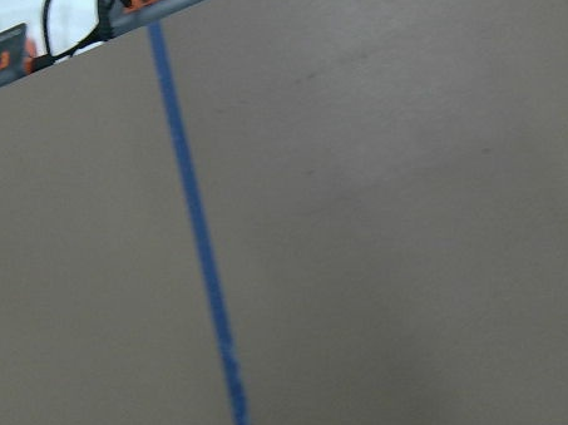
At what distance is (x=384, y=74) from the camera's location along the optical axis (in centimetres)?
35.4

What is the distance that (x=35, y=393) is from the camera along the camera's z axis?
37.2 cm

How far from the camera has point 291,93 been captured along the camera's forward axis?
1.198 feet

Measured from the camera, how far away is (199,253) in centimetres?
36.2

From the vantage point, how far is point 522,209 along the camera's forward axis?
32.3 centimetres

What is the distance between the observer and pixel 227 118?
1.222 feet

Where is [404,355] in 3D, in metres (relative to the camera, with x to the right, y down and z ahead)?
(0.067, 0.080, 0.324)

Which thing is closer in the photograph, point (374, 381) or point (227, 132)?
point (374, 381)

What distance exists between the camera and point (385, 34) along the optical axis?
35.7cm

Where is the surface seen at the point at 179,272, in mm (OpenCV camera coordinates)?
(-65, 38, 363)

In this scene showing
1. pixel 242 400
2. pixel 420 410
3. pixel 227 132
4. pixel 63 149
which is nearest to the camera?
pixel 420 410

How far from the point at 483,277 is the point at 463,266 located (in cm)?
1.2

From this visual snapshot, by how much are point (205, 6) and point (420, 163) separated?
17.9cm

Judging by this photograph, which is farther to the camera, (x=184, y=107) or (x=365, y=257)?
(x=184, y=107)

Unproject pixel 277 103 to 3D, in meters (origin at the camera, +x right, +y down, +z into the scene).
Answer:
(-0.004, -0.069, 0.366)

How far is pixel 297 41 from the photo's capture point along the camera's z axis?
370 millimetres

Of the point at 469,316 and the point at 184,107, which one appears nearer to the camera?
the point at 469,316

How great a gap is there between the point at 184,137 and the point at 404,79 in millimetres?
143

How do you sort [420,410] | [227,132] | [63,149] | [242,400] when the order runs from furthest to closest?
1. [63,149]
2. [227,132]
3. [242,400]
4. [420,410]

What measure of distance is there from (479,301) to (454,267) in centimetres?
2.2

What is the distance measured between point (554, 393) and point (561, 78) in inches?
6.79

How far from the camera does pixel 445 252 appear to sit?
0.33m

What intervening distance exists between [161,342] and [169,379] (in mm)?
23
